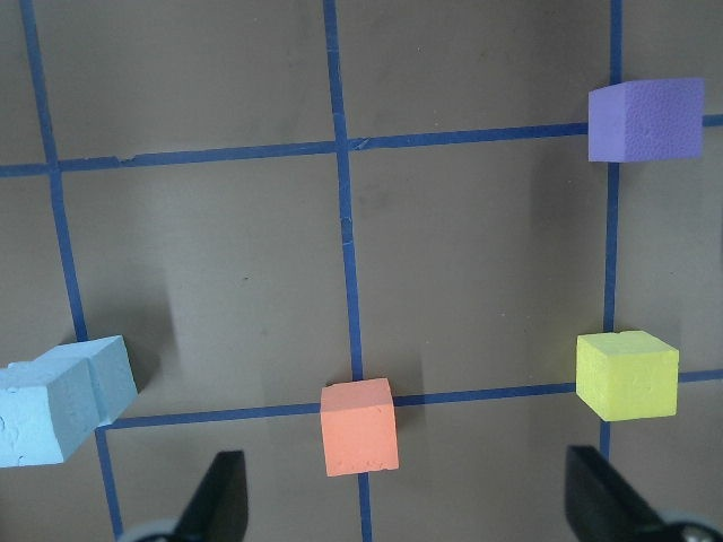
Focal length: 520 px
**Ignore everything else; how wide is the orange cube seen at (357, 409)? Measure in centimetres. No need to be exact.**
6

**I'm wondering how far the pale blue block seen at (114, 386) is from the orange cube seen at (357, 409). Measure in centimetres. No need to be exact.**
21

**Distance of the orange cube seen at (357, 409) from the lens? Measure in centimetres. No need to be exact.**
43

